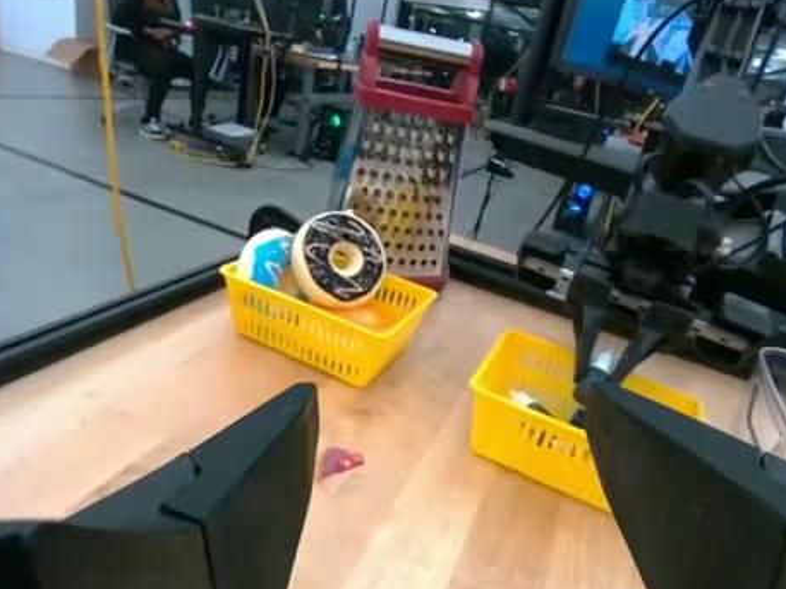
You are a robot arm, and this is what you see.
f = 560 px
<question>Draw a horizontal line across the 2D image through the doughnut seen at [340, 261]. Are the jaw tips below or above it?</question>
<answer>below</answer>
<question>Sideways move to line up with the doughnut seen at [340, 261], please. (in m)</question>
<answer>0.061 left</answer>
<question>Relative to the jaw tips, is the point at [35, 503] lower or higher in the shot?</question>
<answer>lower</answer>
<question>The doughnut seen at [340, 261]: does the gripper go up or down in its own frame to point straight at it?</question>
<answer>down</answer>
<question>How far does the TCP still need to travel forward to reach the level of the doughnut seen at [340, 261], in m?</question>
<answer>0.354</answer>
